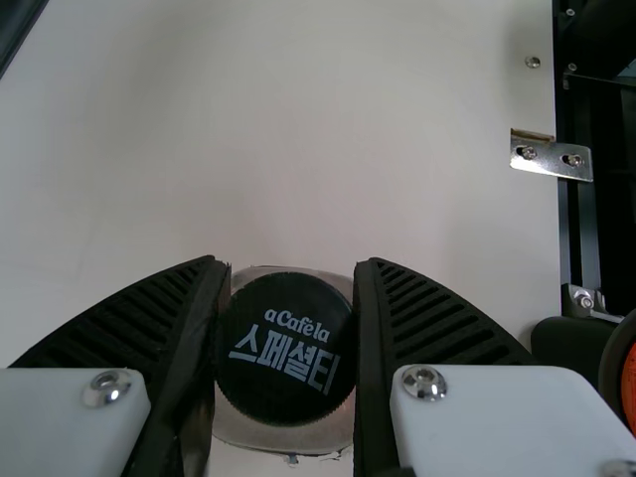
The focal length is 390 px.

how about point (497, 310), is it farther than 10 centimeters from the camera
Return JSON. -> {"estimate": true}
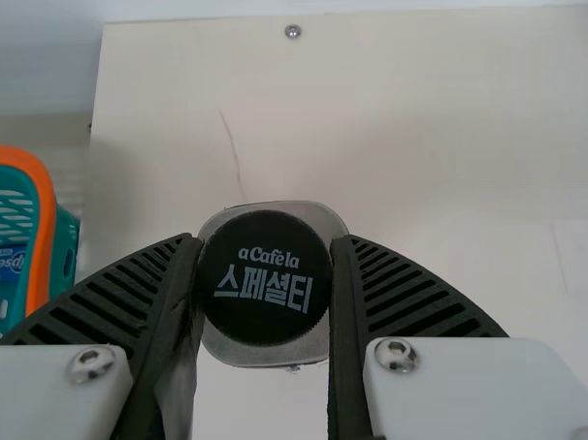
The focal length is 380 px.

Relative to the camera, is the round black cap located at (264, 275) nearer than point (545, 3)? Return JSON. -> {"estimate": true}
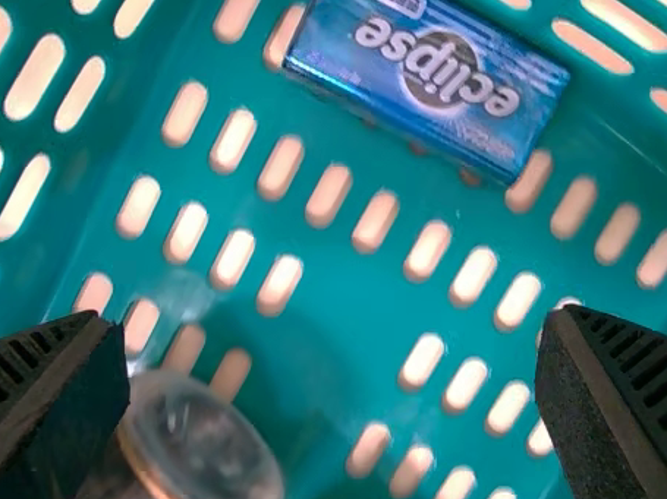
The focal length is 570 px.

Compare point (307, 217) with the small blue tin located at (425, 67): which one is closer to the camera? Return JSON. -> {"estimate": "small blue tin located at (425, 67)"}
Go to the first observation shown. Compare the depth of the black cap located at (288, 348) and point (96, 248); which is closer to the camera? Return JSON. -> {"estimate": "black cap located at (288, 348)"}
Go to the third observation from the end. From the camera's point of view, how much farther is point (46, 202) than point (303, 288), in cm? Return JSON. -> {"estimate_cm": 17.8}
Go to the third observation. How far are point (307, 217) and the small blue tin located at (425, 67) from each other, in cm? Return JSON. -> {"estimate_cm": 6.1}
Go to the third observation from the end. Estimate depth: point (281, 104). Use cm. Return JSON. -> {"estimate_cm": 32.4}
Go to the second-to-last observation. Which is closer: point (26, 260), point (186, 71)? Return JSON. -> {"estimate": "point (26, 260)"}
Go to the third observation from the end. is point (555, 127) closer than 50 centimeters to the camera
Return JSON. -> {"estimate": true}
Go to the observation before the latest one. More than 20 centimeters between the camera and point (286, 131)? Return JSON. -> {"estimate": true}
